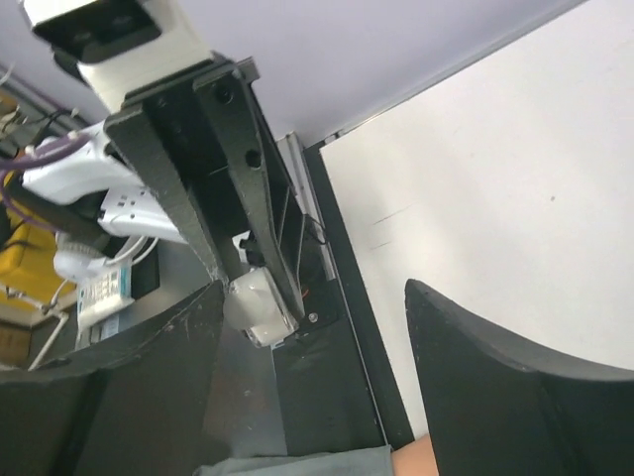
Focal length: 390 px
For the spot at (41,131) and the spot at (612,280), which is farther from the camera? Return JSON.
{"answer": "spot at (41,131)"}
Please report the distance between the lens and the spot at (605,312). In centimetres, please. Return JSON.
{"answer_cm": 41.3}
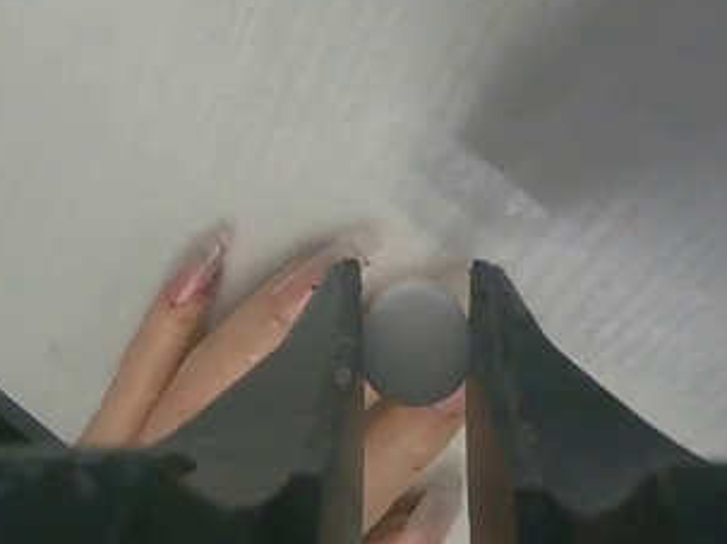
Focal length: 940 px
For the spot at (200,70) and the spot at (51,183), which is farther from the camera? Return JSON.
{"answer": "spot at (51,183)"}
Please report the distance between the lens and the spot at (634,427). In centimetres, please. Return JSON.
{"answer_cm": 8.4}
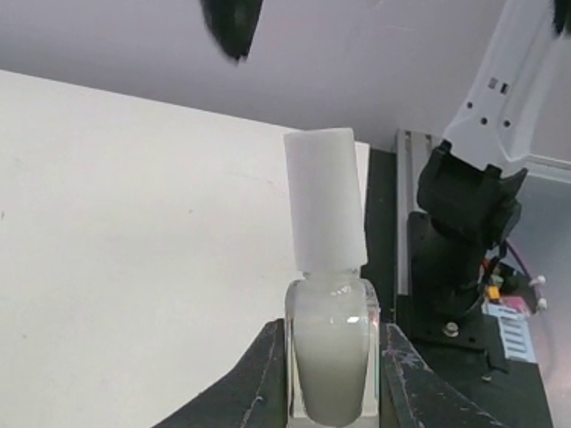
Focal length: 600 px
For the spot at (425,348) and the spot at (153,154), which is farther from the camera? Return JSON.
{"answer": "spot at (153,154)"}
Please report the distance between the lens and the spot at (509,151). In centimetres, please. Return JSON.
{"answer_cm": 46.6}
